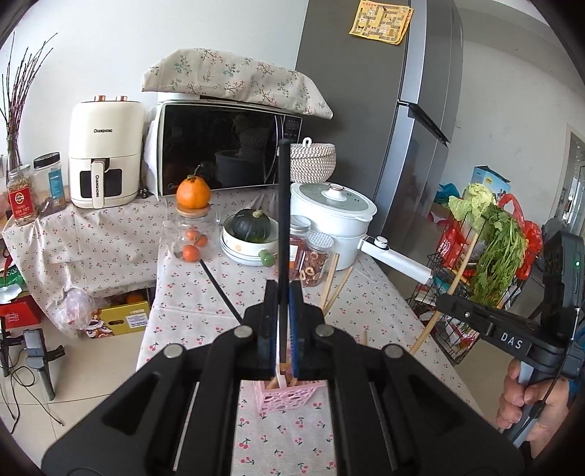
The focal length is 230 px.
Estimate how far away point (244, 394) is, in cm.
26.8
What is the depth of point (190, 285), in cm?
44.3
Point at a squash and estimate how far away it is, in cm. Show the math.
Location: (251, 225)
Edges: (231, 222), (271, 228)
Size in the image = sqrt((271 - 231)^2 + (228 - 222)^2) = 40 px
Physical size: about 9.9 cm
Depth = focal length * physical size / size in the image = 230 * 9.9 / 40 = 56.9 cm
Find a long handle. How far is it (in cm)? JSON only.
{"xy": [98, 166], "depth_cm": 37.4}
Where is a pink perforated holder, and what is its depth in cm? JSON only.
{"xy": [291, 397], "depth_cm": 22.9}
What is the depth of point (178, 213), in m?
0.47
